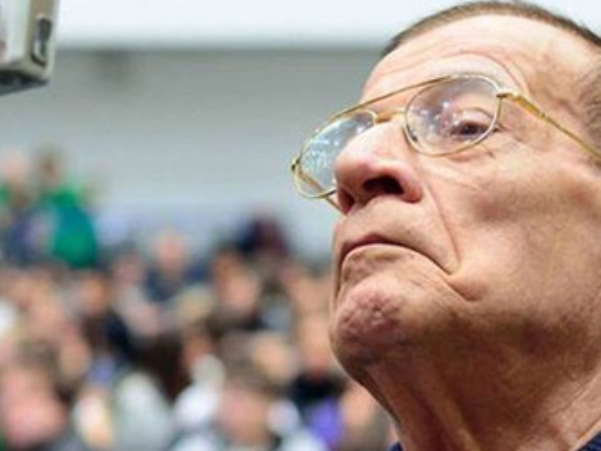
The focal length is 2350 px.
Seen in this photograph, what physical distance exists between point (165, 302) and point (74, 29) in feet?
17.6

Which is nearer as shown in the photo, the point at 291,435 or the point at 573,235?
the point at 573,235

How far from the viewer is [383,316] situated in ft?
6.62

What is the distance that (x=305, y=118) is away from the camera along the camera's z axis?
56.5 ft

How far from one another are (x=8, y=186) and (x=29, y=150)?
4.29m

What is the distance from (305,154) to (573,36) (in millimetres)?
288

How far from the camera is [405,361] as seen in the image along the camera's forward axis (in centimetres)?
204

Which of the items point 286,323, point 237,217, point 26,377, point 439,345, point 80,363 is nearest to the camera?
point 439,345

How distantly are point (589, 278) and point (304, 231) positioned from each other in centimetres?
1285

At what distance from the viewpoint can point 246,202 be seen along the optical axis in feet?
51.5

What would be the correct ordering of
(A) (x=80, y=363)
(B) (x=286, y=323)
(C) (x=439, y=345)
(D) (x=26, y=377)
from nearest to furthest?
(C) (x=439, y=345) < (D) (x=26, y=377) < (A) (x=80, y=363) < (B) (x=286, y=323)

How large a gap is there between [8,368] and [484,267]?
195 inches

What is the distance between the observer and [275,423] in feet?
23.4

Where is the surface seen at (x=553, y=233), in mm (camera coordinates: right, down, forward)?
(225, 7, 2100)

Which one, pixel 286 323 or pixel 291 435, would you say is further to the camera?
pixel 286 323

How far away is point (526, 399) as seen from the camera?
2.10 m

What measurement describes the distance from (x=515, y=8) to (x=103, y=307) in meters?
7.78

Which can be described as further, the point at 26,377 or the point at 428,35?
the point at 26,377

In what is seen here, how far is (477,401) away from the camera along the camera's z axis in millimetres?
2075

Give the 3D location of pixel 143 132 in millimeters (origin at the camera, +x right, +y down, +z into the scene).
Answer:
(-1159, -686, 17340)

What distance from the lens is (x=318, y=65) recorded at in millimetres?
17169

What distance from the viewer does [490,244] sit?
6.73ft

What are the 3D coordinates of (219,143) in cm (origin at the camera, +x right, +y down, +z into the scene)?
(-60, -60, 1731)
